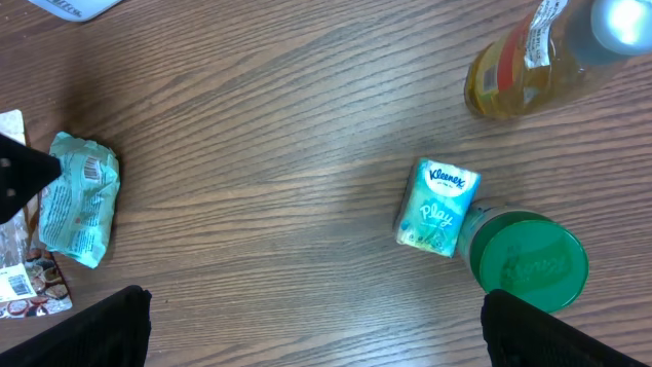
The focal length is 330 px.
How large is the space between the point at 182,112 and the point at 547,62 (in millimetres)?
301

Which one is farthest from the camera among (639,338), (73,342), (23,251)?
(23,251)

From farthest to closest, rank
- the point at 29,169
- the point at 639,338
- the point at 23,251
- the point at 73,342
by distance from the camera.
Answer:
the point at 23,251, the point at 639,338, the point at 29,169, the point at 73,342

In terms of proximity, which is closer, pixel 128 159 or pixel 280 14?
pixel 280 14

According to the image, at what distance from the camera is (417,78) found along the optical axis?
0.945 feet

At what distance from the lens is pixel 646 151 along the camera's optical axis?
26.6 centimetres

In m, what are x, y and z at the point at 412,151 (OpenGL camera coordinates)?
(0.077, 0.028, -0.296)

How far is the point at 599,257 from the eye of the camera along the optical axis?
0.922 feet

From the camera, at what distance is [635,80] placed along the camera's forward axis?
26.1cm

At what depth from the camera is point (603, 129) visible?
0.883 ft

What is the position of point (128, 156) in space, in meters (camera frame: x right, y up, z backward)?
(-0.206, 0.028, -0.344)

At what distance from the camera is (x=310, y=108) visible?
0.306m

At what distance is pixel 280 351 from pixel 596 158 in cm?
33.8

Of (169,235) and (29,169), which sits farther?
(169,235)

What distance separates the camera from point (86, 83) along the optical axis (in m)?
0.341

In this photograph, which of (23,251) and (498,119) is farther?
(23,251)

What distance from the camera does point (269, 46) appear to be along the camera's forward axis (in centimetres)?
30.5

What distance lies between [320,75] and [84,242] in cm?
28.9

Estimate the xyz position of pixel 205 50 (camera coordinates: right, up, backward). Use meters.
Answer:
(-0.115, 0.127, -0.316)

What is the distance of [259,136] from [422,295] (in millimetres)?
214

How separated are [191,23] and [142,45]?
2.26 inches

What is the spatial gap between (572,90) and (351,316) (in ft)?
0.840

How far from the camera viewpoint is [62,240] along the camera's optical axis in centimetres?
33.5
